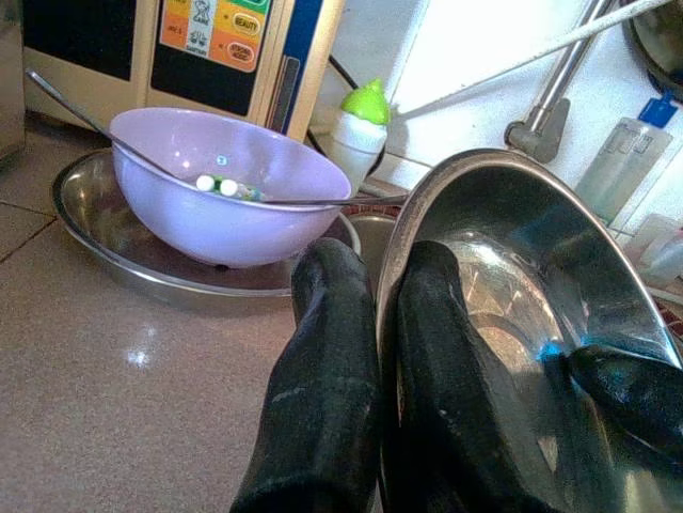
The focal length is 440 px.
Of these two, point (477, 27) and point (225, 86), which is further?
point (477, 27)

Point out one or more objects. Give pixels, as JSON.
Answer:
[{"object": "shallow steel dish", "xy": [96, 230]}]

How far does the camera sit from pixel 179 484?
0.508ft

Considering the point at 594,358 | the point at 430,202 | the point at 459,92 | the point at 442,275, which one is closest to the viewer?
the point at 442,275

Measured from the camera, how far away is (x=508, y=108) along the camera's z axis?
20.04 inches

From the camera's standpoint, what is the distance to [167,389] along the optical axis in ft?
0.608

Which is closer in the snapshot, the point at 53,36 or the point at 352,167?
the point at 53,36

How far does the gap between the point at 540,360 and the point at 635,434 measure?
41 mm

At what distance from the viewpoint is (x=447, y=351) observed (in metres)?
0.065

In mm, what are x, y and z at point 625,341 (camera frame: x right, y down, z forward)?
(123, 37, 185)

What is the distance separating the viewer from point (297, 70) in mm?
318

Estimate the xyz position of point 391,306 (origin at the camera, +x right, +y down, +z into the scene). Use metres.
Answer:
(0.009, 0.010, 0.084)

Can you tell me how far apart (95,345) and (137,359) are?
0.063 ft

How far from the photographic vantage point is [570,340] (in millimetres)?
192

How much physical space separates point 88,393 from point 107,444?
0.082ft

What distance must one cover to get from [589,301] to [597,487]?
74mm

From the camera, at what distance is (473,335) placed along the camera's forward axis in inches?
2.73

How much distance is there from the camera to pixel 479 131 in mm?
521
